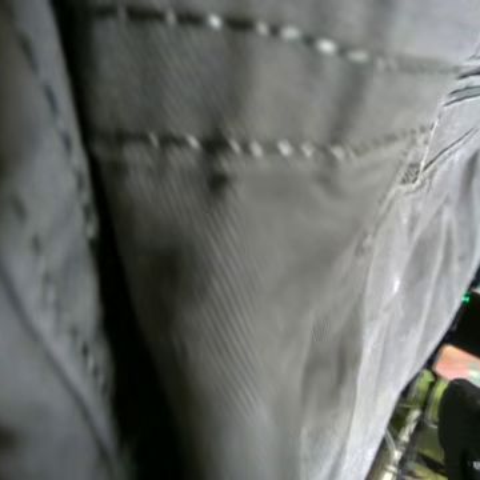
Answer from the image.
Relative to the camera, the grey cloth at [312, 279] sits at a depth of 6.7 centimeters.
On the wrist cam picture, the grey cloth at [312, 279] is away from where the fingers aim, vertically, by 3.7 centimeters up.
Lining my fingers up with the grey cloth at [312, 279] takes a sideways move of 0.5 centimeters to the right.
